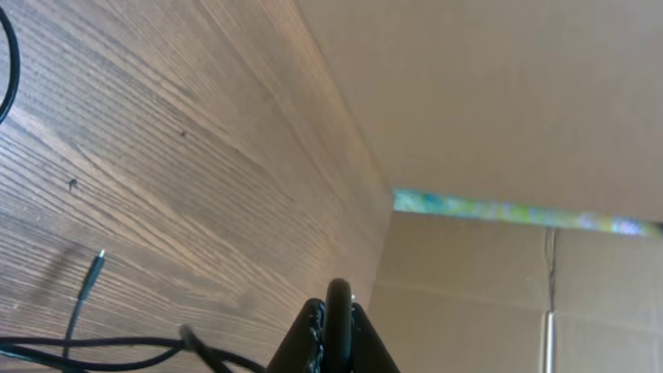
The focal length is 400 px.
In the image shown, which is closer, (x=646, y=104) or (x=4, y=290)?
(x=4, y=290)

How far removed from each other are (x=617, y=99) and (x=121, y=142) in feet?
2.23

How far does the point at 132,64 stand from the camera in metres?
0.38

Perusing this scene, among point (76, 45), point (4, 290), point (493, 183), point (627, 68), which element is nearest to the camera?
point (4, 290)

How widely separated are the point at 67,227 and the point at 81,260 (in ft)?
0.12

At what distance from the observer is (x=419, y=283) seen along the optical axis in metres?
1.02

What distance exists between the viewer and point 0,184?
0.29 meters

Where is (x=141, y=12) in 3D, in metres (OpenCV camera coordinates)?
(-0.184, -0.168, 0.378)

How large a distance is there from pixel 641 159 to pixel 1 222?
0.89 m

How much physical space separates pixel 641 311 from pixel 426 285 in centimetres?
45.5

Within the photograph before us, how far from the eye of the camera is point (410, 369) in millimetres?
932

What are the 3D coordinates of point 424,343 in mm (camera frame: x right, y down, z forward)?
(225, 378, 948)

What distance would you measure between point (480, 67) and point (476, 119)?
5.23 inches

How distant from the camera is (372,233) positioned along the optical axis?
1.00m

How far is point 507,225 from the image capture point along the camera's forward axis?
100.9 cm

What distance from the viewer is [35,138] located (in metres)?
0.31

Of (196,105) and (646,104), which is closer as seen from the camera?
(196,105)

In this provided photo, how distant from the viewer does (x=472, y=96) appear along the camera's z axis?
68.4cm

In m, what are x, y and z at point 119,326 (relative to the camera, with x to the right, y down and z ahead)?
(-0.210, 0.139, 0.394)

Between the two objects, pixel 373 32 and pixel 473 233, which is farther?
pixel 473 233

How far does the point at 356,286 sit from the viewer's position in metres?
0.95

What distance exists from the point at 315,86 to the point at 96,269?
44.5 centimetres

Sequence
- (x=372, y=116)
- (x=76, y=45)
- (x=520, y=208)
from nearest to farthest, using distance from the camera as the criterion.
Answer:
(x=76, y=45) < (x=372, y=116) < (x=520, y=208)
